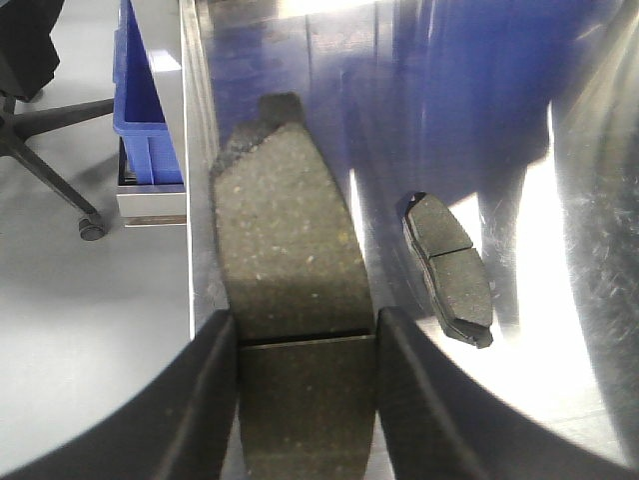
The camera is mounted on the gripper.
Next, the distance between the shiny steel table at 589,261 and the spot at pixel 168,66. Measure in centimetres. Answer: around 46.1 centimetres
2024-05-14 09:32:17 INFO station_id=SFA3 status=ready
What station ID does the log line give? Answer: The station ID is SFA3.
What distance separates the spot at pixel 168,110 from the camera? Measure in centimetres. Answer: around 62.3 centimetres
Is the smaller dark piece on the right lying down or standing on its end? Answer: It is lying down on the shiny surface.
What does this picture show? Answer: A gripper's dark fingers reach toward a dark, flat-sided object on a shiny surface, with a smaller dark piece beside it and a blue bin on the floor beyond.
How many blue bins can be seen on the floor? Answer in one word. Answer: One
